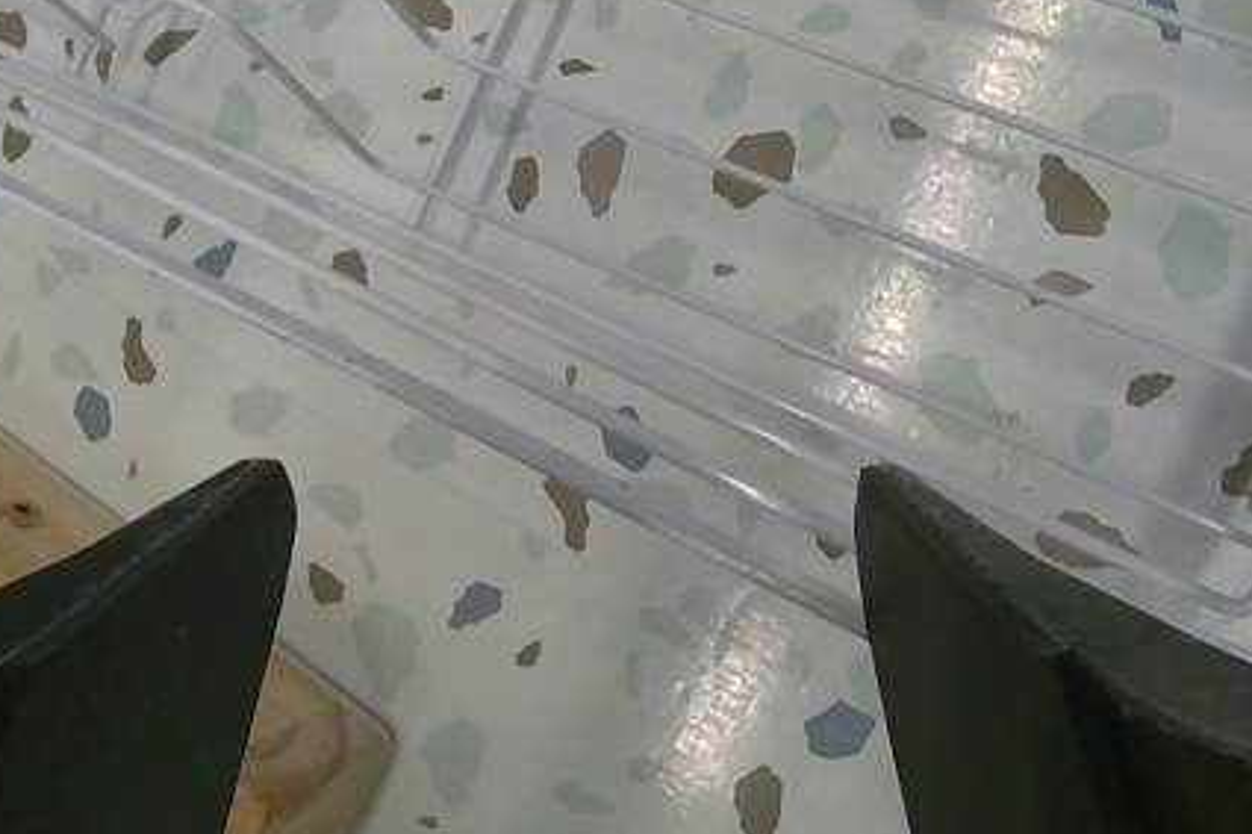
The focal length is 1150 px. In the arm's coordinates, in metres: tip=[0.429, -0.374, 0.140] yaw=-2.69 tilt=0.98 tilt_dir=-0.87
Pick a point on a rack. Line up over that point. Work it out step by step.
Rack: pixel (964, 54)
Going straight down, the gripper lands at: (773, 458)
Offset right in the image ≈ 0.045 m
Offset up in the image ≈ 0.091 m
Image right, in the arm's axes = (cos(yaw), sin(yaw)) = (cos(-2.69), sin(-2.69)) = (-0.900, -0.436)
Image up, in the arm's axes = (-sin(yaw), cos(yaw)) = (0.436, -0.900)
Move = offset right × image right + offset up × image up = 0.045 × (-0.900, -0.436) + 0.091 × (0.436, -0.900) = (-0.001, -0.102) m
New position = tip + move = (0.429, -0.374) + (-0.001, -0.102) = (0.428, -0.476) m
Length of the move = √((-0.001)² + (-0.102)²) = 0.102 m
Already lined up (within 0.02 m)? 0.102 ≥ 0.02, so no
